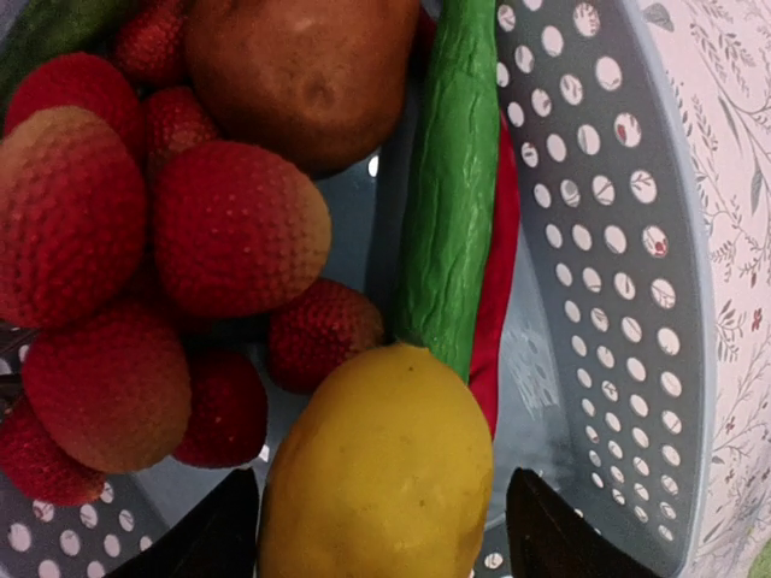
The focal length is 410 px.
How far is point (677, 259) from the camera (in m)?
0.085
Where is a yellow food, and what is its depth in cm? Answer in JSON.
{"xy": [378, 490], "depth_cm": 7.5}
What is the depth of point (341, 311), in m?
0.117
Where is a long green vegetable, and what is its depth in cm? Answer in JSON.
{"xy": [451, 204], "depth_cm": 10.5}
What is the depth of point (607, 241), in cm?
10.9
